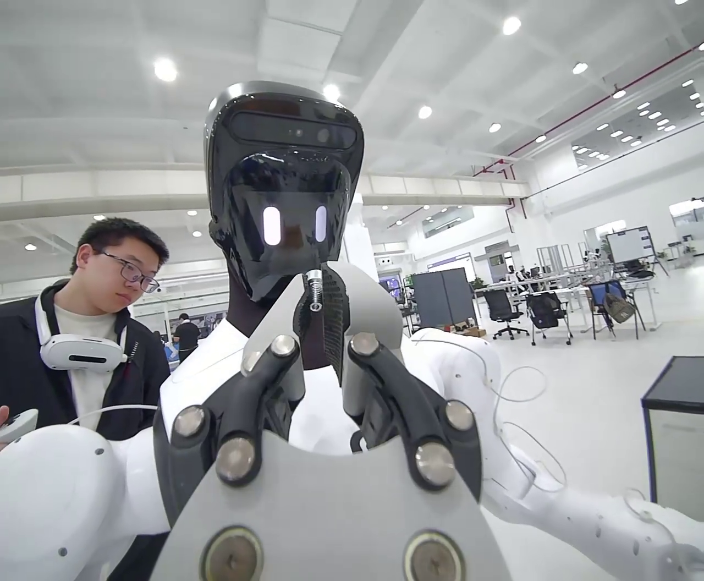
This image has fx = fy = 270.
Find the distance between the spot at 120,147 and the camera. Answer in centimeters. 372.5 centimeters
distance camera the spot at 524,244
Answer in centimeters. 570.2 centimeters
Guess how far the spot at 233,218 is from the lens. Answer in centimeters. 25.1 centimeters
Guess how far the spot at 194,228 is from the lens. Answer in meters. 5.437 meters
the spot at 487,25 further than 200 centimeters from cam Yes
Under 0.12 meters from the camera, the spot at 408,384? Yes
